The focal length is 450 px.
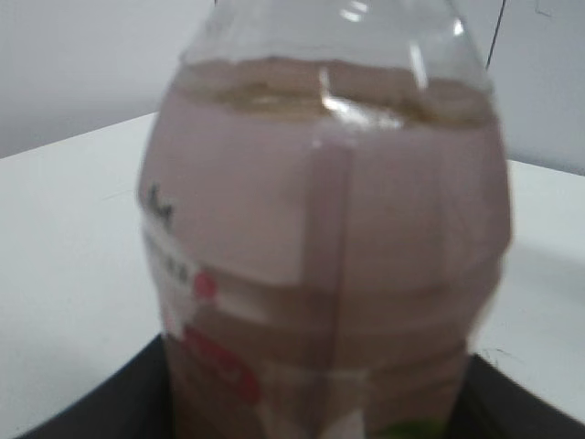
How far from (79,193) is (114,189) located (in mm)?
27

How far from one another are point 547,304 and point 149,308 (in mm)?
244

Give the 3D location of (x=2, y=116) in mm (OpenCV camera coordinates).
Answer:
(-305, -92, 477)

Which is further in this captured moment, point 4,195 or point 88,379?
point 4,195

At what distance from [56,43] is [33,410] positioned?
41.7 centimetres

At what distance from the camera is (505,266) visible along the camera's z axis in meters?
0.315

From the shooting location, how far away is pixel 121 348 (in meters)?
0.237

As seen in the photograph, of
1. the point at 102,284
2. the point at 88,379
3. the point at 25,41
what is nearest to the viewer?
the point at 88,379

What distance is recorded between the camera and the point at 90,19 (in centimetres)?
50.7

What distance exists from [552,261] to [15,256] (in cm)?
36.9

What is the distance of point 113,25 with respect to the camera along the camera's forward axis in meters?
0.530

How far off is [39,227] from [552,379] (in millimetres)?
340

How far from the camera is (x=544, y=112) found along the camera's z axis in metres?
0.451

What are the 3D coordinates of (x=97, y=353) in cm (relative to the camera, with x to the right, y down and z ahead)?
(-10.0, 7.7, 23.3)

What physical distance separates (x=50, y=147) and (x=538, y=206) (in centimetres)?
46.4

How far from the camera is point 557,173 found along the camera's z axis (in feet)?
1.512

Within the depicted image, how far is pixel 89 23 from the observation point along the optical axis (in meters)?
0.509

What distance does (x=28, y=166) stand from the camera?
41.4cm

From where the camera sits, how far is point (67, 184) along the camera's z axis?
0.391m

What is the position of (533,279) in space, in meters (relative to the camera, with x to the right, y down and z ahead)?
(0.162, 0.050, 0.305)

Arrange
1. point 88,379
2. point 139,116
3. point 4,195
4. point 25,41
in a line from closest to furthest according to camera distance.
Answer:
point 88,379 → point 4,195 → point 25,41 → point 139,116

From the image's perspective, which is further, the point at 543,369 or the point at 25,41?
the point at 25,41

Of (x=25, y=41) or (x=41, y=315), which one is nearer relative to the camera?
(x=41, y=315)
